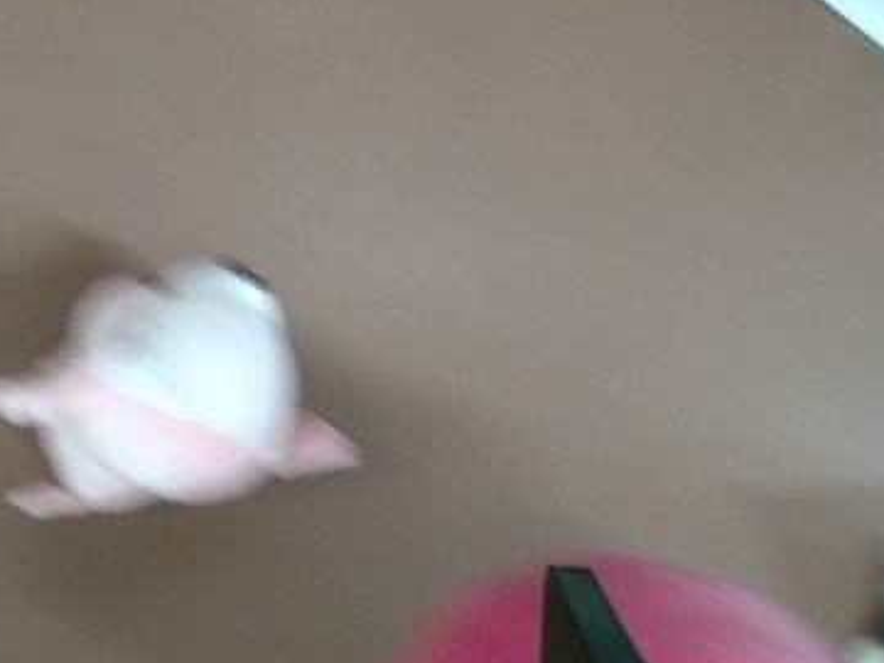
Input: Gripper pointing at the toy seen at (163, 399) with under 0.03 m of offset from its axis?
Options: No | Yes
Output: No
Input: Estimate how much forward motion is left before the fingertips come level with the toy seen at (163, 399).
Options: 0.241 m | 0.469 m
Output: 0.241 m
